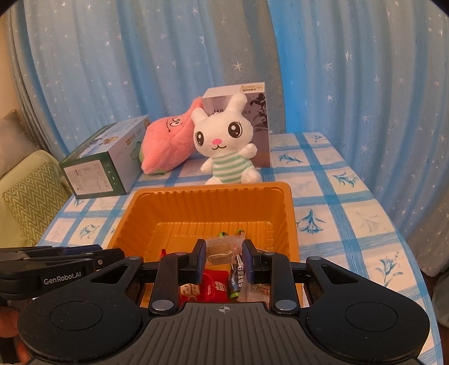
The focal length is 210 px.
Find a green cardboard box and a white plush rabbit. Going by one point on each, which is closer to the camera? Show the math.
Green cardboard box: pixel (103, 166), depth ≈ 45.0 cm
White plush rabbit: pixel (222, 136), depth ≈ 37.9 cm
Depths: 37.9 < 45.0
Answer: white plush rabbit
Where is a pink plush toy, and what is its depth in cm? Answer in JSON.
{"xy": [167, 143], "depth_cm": 48.3}
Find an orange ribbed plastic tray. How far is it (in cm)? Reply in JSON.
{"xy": [169, 218], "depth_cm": 38.8}
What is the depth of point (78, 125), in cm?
94.3
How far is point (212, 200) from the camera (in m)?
0.353
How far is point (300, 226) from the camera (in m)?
0.339
